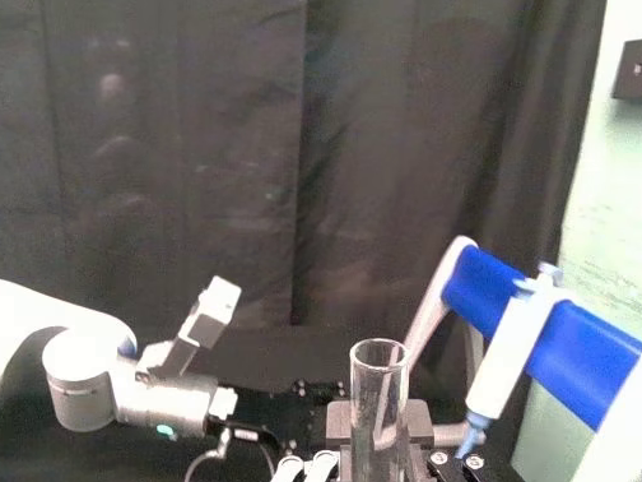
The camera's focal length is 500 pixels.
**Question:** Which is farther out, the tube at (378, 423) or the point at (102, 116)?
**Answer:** Looks like the point at (102, 116).

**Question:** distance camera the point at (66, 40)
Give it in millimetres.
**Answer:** It's 738 mm away.

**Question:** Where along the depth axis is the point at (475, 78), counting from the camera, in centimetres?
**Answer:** Maybe 86.7 cm.

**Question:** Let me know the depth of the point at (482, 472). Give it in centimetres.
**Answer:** Maybe 15.2 cm.

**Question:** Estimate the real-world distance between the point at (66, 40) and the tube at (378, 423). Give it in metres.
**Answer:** It comes to 0.777 m.

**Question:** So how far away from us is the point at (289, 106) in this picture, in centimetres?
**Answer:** It's roughly 80.6 cm from the lens.

